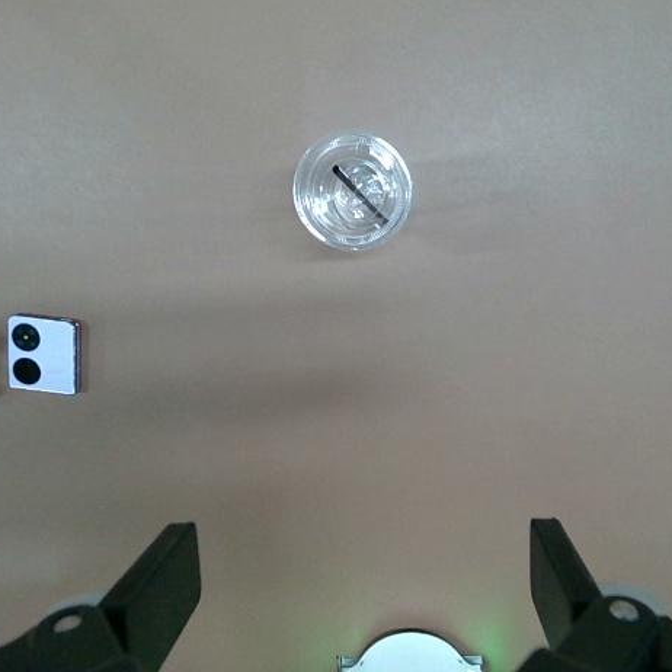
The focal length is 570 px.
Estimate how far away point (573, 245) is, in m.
0.609
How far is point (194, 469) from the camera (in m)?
0.671
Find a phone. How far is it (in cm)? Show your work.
Position in the image: (44, 344)
Edge pixels: (44, 316), (44, 392)
Apparent size = 392 - 316 = 76 px
Real size ≈ 8.8 cm
Distance = focal length × real size / apparent size = 570 × 8.8 / 76 = 66.0 cm
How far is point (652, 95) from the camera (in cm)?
57.6
